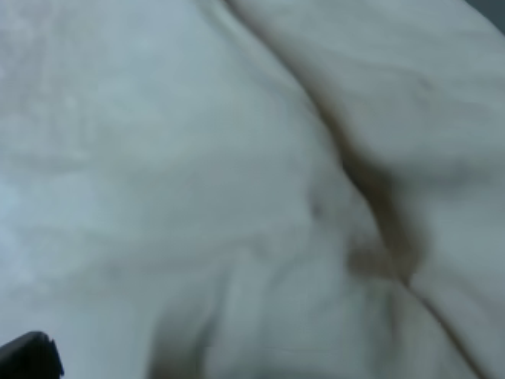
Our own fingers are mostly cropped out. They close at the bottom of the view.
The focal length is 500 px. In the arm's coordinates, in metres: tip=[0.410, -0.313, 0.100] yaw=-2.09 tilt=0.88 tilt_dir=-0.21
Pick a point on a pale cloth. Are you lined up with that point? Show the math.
Pale cloth: pixel (129, 136)
Spot straight below the gripper: (330, 367)
Offset right in the picture ≈ -0.067 m
Offset up in the picture ≈ 0.072 m
Picture right, in the arm's axes = (cos(yaw), sin(yaw)) = (cos(-2.09), sin(-2.09)) = (-0.496, -0.868)
Picture up, in the arm's axes = (-sin(yaw), cos(yaw)) = (0.868, -0.496)
Move = offset right × picture right + offset up × picture up = -0.067 × (-0.496, -0.868) + 0.072 × (0.868, -0.496) = (0.096, 0.022) m
New position = tip + move = (0.410, -0.313) + (0.096, 0.022) = (0.506, -0.291) m
Distance to move = √(0.096² + 0.022²) = 0.098 m
Lined up (within 0.02 m)? 0.098 ≥ 0.02, so no
